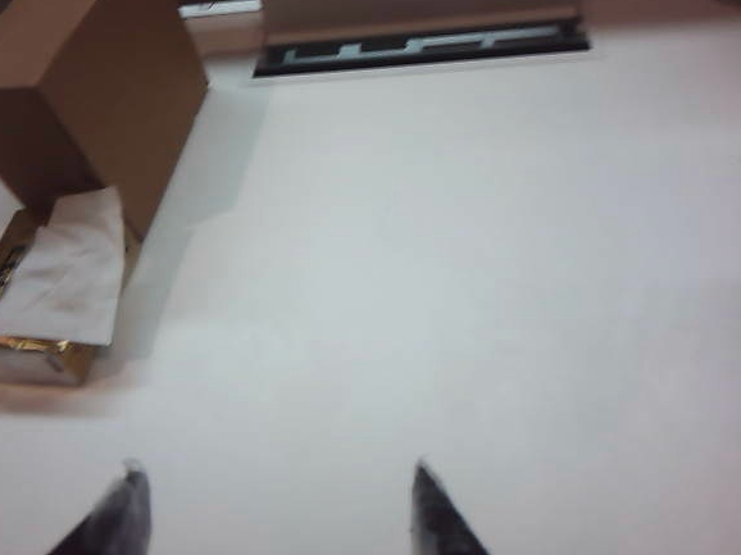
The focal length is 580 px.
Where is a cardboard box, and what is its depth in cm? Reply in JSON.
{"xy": [78, 94], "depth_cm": 44.7}
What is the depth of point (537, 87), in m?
0.596
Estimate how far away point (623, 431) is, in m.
0.377
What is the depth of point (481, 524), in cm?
35.4
